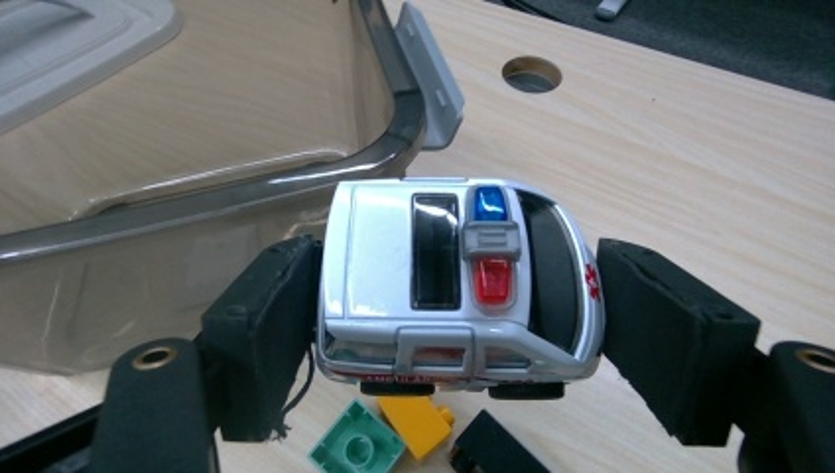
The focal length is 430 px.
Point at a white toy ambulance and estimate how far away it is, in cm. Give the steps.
Pixel: (457, 286)
Edge pixels: (321, 283), (598, 291)
Apparent size = √((598 − 321)² + (291 − 283)²) = 277 px
Physical size ≈ 5.1 cm
Depth = focal length × physical size ÷ apparent size = 430 × 5.1 ÷ 277 = 7.9 cm
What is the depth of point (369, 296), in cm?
7.7
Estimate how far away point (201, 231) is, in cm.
12.8
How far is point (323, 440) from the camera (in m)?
0.19
